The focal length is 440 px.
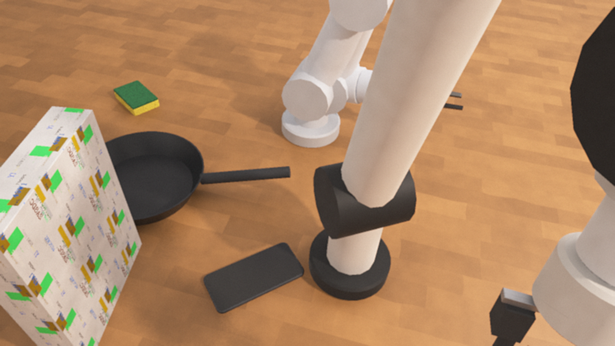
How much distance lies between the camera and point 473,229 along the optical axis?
82.6 centimetres

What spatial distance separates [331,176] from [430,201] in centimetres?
36.8

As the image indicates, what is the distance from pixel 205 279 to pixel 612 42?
63.8 cm

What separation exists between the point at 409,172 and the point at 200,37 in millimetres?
929

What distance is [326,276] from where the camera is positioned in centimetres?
69.8

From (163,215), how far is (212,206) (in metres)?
0.094

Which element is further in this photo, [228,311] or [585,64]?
[228,311]

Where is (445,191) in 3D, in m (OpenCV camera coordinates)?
(0.284, 0.037, 0.894)

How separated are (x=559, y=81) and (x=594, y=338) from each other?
1.143 meters

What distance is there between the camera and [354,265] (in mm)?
683

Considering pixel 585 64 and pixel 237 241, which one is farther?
pixel 237 241

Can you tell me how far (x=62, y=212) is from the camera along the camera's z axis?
51.5cm

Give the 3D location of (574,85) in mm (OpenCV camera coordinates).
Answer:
(146, -48, 238)

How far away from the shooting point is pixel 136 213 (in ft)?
2.656

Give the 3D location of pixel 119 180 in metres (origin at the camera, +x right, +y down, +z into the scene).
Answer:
(-0.373, 0.016, 0.865)

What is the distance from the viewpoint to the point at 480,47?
1335 millimetres

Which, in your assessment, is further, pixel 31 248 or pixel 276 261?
pixel 276 261

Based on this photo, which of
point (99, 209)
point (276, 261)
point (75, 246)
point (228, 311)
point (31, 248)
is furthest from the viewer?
point (276, 261)

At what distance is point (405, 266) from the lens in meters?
0.759

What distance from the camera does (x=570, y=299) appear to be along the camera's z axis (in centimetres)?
27.3

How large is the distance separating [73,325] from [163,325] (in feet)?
0.438

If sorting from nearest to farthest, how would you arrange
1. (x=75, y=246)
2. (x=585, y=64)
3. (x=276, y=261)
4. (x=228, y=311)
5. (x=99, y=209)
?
(x=585, y=64) → (x=75, y=246) → (x=99, y=209) → (x=228, y=311) → (x=276, y=261)

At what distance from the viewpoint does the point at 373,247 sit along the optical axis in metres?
0.665
